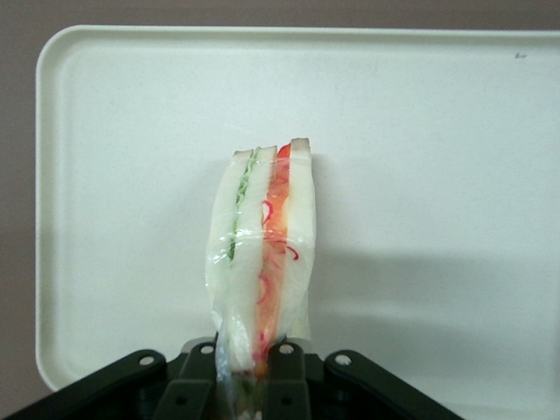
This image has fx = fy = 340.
> Between the spot at x=529, y=332 and the spot at x=308, y=156, which is further from where the shot was taken?
a. the spot at x=308, y=156 b. the spot at x=529, y=332
b
> Range to the wrapped sandwich @ x=262, y=236?
a. 14.0 cm b. 36.8 cm c. 8.6 cm d. 22.7 cm
a
> What is the distance between the camera and the spot at x=157, y=264?
a. 90.9 cm b. 47.3 cm c. 174.7 cm d. 24.6 cm
d
> Depth estimate for the spot at x=157, y=141, please.
a. 24.1 cm b. 11.2 cm
a
